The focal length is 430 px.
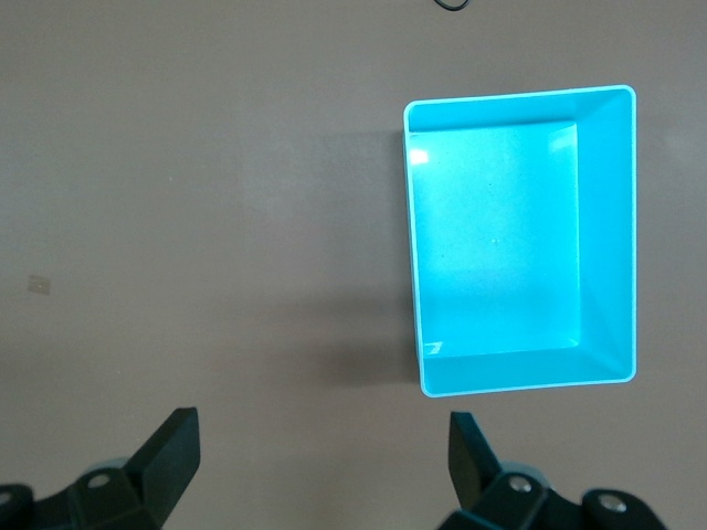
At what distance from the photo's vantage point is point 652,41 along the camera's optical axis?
523mm

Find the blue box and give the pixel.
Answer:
(415, 243)

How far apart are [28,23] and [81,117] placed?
4.84 inches

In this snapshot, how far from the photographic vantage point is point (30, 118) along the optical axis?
1.748 ft

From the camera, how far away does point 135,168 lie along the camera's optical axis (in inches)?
21.27

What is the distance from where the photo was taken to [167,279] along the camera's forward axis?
1.828ft

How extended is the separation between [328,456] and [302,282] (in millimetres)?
245

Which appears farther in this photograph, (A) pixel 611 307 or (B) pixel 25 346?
(B) pixel 25 346

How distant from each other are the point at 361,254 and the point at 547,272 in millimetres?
245

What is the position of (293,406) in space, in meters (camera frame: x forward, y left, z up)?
(0.578, 0.085, -0.190)

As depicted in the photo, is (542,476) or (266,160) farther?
(542,476)

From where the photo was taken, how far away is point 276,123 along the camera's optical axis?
534 millimetres

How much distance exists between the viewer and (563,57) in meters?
0.53

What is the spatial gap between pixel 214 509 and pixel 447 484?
1.078 ft

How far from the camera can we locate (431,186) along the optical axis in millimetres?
546

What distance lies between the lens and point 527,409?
578 mm

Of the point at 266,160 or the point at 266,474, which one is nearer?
the point at 266,160

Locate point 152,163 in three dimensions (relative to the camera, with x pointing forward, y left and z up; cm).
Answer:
(54.0, 25.8, 13.1)
